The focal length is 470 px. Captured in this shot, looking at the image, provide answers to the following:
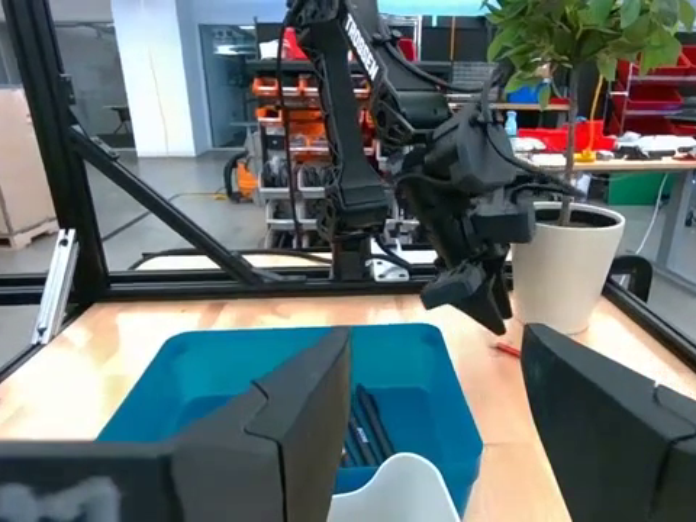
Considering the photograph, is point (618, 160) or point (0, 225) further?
point (0, 225)

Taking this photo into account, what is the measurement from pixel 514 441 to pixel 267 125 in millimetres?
2180

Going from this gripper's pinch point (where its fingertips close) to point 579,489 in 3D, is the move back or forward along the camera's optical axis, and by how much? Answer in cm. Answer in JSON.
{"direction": "back", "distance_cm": 3.2}

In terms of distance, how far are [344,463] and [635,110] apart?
4.425m

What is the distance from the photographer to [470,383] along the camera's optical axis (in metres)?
0.462

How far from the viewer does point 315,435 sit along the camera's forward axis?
0.074 metres

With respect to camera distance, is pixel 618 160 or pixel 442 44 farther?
pixel 442 44

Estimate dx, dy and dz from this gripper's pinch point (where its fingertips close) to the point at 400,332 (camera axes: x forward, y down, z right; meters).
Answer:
(0.341, 0.050, 0.031)

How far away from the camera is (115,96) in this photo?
204.66 inches

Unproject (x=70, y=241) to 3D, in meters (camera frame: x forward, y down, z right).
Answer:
(0.635, -0.025, -0.356)

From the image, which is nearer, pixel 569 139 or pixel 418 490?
pixel 418 490

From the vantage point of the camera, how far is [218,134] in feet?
18.012

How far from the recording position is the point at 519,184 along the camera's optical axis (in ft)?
1.476

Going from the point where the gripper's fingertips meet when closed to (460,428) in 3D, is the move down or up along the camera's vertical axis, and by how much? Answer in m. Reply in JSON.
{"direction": "down", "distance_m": 0.104}

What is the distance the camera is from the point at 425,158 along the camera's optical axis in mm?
441

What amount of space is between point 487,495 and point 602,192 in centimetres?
421.7

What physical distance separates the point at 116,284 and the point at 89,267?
4.5 cm

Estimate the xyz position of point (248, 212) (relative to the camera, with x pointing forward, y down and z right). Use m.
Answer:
(3.986, -0.404, -0.813)

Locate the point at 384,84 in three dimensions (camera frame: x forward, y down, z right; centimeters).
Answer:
(47.4, -17.9, 3.8)

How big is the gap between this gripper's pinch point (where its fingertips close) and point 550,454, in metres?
0.033

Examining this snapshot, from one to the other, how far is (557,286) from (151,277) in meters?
0.564

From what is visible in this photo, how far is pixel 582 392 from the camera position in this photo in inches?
2.90

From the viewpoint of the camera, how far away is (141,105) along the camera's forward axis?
5230mm

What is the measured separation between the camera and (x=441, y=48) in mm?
3916

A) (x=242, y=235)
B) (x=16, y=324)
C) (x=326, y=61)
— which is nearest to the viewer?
(x=326, y=61)

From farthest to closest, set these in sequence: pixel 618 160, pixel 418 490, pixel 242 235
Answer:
1. pixel 242 235
2. pixel 618 160
3. pixel 418 490

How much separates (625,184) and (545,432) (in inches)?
174.48
